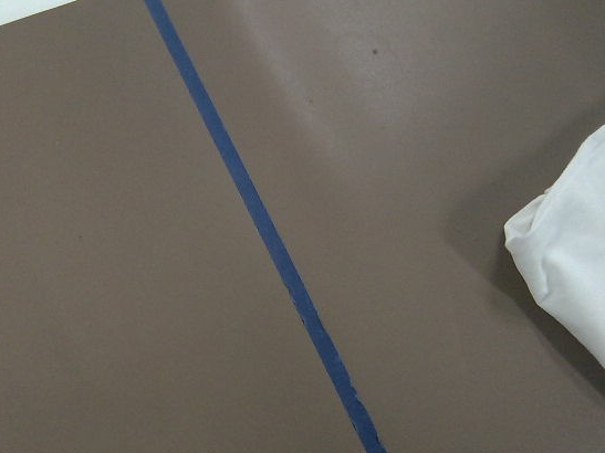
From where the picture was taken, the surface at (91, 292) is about 29.1 centimetres away.
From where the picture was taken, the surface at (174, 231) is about 30.6 centimetres away.
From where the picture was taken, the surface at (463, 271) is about 31.1 centimetres away.
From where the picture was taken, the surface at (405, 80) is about 35.0 centimetres away.
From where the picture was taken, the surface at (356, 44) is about 35.6 centimetres away.
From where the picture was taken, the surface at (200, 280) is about 29.8 centimetres away.
